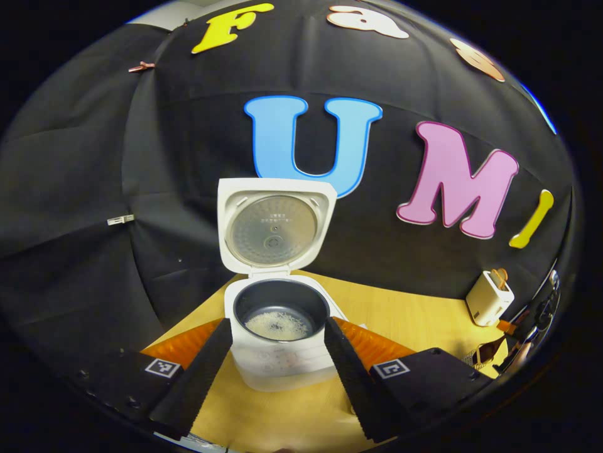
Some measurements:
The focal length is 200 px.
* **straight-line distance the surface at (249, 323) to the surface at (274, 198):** 341 mm
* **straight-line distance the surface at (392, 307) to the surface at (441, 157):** 554 mm
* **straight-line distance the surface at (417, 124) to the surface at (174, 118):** 731 mm
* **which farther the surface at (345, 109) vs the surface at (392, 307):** the surface at (392, 307)
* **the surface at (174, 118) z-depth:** 497 mm
